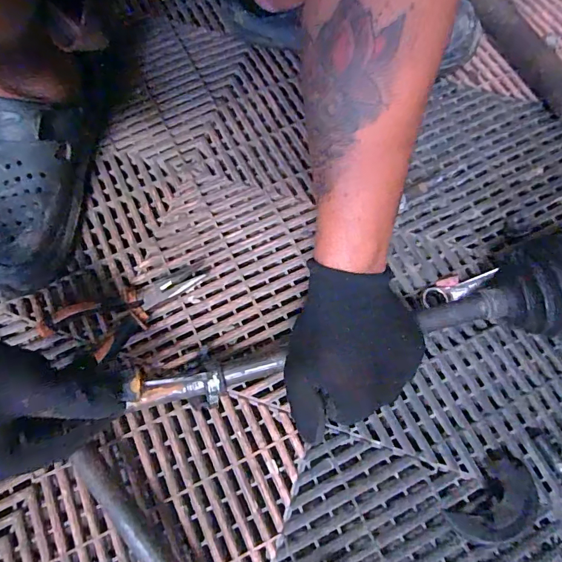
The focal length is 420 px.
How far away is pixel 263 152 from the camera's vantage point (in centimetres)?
45.2

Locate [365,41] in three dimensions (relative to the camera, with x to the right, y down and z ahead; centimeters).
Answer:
(4.6, -13.0, 22.5)

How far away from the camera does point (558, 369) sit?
1.204 feet

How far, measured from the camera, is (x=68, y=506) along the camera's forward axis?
33.0 centimetres

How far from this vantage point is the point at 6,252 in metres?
0.350

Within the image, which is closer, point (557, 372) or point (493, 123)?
point (557, 372)

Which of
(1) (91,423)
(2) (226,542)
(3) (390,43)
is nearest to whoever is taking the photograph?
(3) (390,43)

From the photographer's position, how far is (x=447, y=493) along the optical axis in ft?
1.099

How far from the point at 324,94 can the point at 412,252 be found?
207mm

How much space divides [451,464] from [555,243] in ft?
0.757

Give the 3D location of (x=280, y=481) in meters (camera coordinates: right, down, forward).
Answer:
(-0.001, 0.162, 0.336)

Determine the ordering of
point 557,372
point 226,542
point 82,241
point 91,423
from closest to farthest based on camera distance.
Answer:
point 91,423
point 226,542
point 557,372
point 82,241

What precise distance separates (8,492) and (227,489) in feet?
0.594

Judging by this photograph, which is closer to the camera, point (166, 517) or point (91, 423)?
point (91, 423)

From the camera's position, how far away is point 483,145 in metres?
0.446

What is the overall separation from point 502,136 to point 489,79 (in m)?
0.077

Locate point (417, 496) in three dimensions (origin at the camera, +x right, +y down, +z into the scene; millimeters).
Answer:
(110, 174, 336)

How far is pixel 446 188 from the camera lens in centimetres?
43.4

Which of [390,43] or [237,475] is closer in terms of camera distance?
[390,43]

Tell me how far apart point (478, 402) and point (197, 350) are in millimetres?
249

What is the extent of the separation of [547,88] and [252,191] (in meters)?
0.348

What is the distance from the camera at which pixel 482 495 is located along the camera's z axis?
13.02 inches

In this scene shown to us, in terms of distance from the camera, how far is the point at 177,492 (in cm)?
33.5
